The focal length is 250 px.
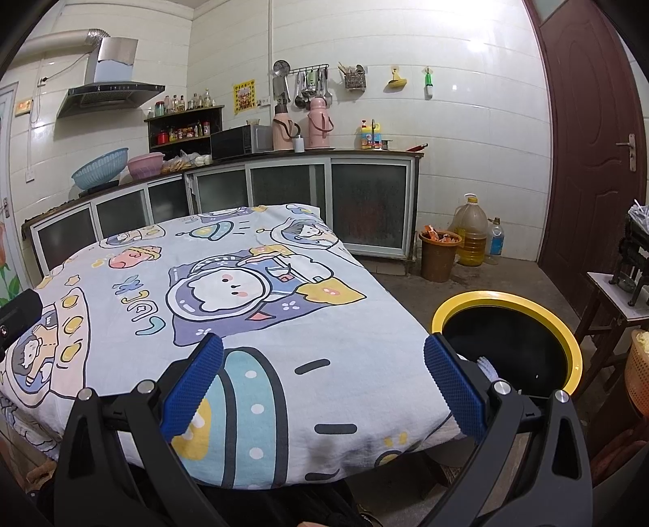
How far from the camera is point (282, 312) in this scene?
0.29m

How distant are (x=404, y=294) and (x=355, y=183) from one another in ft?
2.21

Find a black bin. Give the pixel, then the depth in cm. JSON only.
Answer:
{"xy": [506, 345], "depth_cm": 36.5}

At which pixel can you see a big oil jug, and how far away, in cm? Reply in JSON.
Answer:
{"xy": [472, 231], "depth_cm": 150.3}

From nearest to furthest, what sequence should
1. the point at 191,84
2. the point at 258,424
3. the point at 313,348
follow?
the point at 258,424 < the point at 313,348 < the point at 191,84

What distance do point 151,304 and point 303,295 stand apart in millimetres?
228

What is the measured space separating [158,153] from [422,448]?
223.9 centimetres

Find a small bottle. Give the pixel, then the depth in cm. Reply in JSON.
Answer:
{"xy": [495, 237], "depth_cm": 152.3}

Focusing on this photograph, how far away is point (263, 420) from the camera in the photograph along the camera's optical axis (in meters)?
0.15

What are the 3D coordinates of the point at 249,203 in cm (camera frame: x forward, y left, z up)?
(160.8, 51.1, 41.4)

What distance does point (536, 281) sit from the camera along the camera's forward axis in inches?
51.58

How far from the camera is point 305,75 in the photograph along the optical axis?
160.9 centimetres

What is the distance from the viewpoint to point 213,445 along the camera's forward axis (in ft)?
0.43

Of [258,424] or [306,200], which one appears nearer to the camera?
[258,424]

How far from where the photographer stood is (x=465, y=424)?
0.211 feet

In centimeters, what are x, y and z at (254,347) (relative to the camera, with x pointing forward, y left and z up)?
(22.4, 6.7, -7.9)

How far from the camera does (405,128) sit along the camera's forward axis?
1578 millimetres

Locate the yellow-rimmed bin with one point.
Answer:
(568, 345)

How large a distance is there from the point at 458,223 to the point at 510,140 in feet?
2.70

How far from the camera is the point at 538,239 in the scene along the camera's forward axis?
1500mm

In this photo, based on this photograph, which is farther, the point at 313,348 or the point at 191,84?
the point at 191,84

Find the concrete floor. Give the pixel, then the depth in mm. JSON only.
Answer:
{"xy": [479, 283], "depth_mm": 1351}

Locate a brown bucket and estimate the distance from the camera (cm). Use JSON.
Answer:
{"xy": [438, 255], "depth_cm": 133.3}
